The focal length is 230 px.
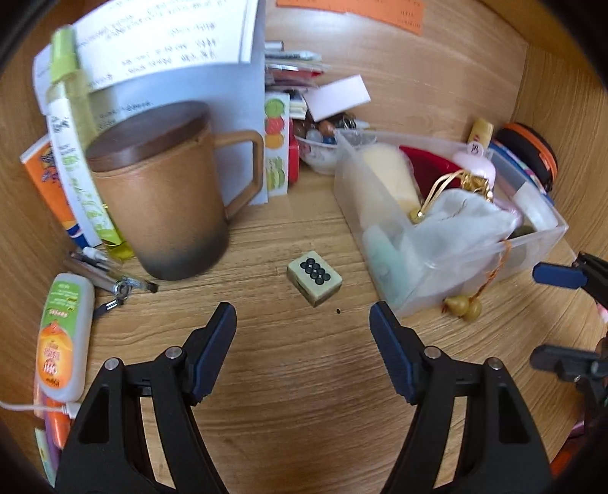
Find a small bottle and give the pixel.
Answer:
(65,334)

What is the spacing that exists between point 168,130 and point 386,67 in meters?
0.313

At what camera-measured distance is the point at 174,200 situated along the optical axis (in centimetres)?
11.9

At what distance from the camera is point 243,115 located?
0.533 ft

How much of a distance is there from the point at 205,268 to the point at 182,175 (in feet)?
0.267

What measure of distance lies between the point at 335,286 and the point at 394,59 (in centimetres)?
32.7

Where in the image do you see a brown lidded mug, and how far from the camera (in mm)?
[168, 197], 115 mm

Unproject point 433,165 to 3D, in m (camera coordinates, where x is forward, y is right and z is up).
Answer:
(0.173, 0.113, 0.069)

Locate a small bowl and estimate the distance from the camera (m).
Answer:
[315, 152], 0.237 m

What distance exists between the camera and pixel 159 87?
12.3cm

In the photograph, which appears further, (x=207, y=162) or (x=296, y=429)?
(x=207, y=162)

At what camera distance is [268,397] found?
0.118 metres

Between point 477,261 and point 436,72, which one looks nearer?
point 477,261

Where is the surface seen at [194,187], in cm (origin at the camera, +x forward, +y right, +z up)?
(12.6, -6.5, 3.5)

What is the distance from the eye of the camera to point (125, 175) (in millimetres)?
92

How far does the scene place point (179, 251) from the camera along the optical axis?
145mm

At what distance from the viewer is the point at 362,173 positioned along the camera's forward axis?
0.161m

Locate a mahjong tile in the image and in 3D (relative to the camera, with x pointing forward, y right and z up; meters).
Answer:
(315, 277), at (0.160, 0.008, -0.022)

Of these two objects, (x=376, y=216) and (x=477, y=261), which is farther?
(x=376, y=216)

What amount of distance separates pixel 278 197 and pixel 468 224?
183 mm

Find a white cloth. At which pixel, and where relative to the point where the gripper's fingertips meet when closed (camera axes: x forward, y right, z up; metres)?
[463,220], offset (-0.001, 0.108, 0.051)

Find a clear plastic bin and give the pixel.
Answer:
(395, 243)

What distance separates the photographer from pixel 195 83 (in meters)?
0.131
